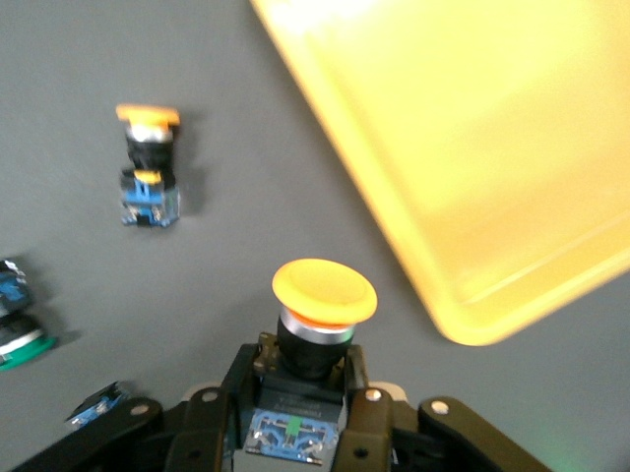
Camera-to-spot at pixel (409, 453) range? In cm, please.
About 10.4 centimeters
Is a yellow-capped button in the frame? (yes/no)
Yes
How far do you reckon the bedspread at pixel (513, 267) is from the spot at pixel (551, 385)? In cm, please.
Not in view
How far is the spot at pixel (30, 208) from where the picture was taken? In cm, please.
About 28.4 centimeters
